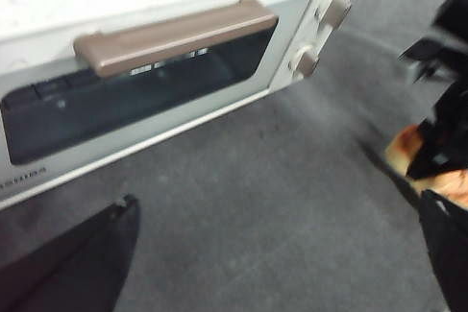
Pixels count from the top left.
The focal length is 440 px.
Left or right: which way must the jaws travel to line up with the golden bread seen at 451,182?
right
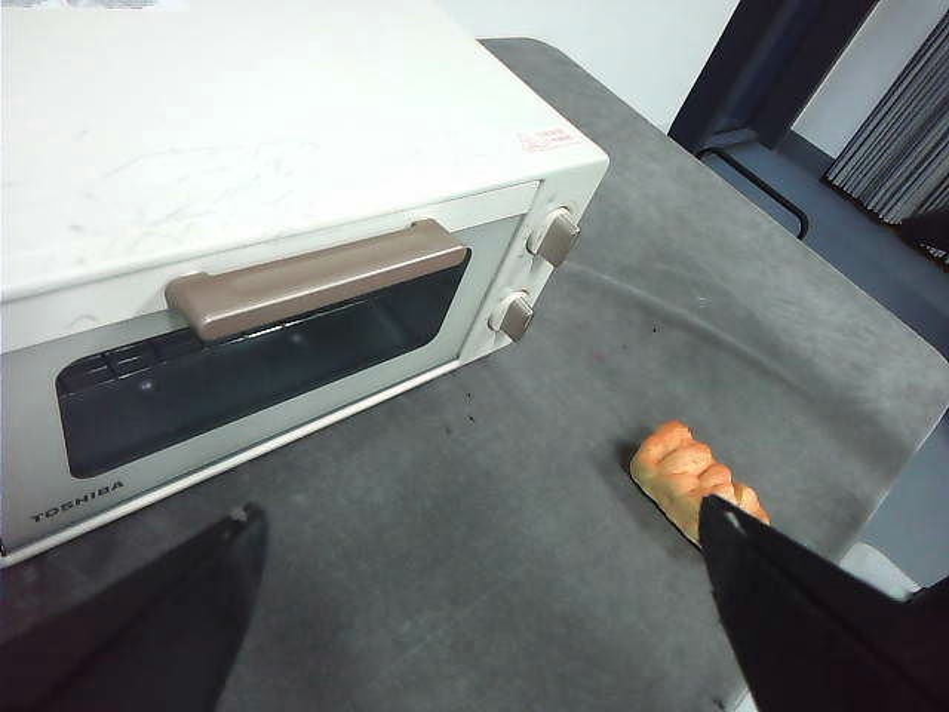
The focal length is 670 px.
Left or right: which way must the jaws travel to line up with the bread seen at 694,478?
right
